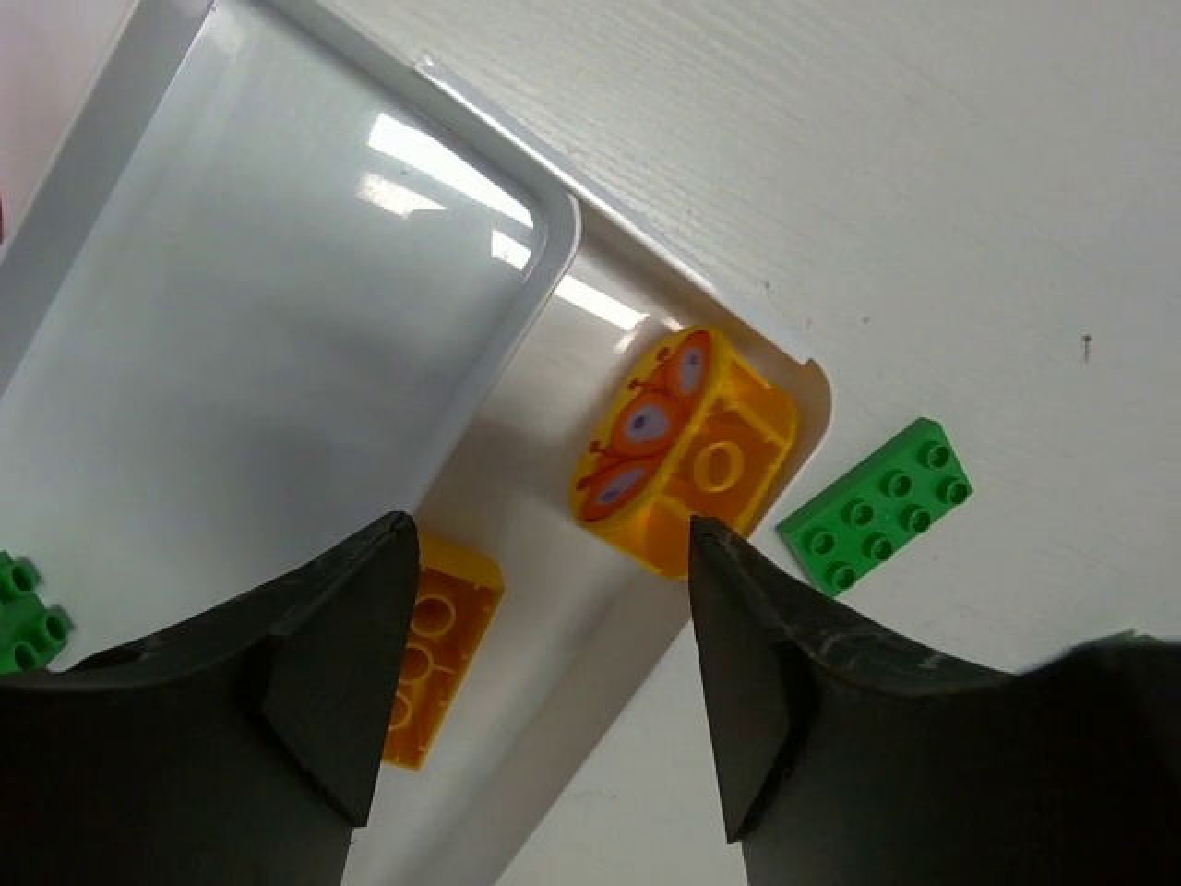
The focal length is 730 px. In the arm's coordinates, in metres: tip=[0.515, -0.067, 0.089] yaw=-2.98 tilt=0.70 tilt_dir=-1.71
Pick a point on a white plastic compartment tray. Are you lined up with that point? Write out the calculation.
White plastic compartment tray: at (211, 410)
Where the gripper would land if it went straight down: (502, 454)
Gap right in the picture ≈ -0.080 m
Gap up in the picture ≈ 0.016 m
Picture right, in the arm's axes = (cos(yaw), sin(yaw)) = (cos(-2.98), sin(-2.98)) = (-0.987, -0.161)
Picture up, in the arm's axes = (-sin(yaw), cos(yaw)) = (0.161, -0.987)
Move = gap right × picture right + gap up × picture up = -0.080 × (-0.987, -0.161) + 0.016 × (0.161, -0.987) = (0.082, -0.003) m
Goal = tip + move = (0.515, -0.067) + (0.082, -0.003) = (0.597, -0.070) m
Length of the move = √(0.082² + (-0.003)²) = 0.082 m
Lined up (within 0.02 m)? 0.082 ≥ 0.02, so no
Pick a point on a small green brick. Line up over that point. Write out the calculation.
Small green brick: at (912, 480)
Where the gripper would land if it went straight down: (502, 454)
Gap right in the picture ≈ 0.133 m
Gap up in the picture ≈ -0.013 m
Picture right, in the arm's axes = (cos(yaw), sin(yaw)) = (cos(-2.98), sin(-2.98)) = (-0.987, -0.161)
Picture up, in the arm's axes = (-sin(yaw), cos(yaw)) = (0.161, -0.987)
Move = gap right × picture right + gap up × picture up = 0.133 × (-0.987, -0.161) + (-0.013) × (0.161, -0.987) = (-0.133, -0.009) m
Goal = tip + move = (0.515, -0.067) + (-0.133, -0.009) = (0.382, -0.076) m
Length of the move = √((-0.133)² + (-0.009)²) = 0.133 m
Already lined up (within 0.02 m)? 0.133 ≥ 0.02, so no
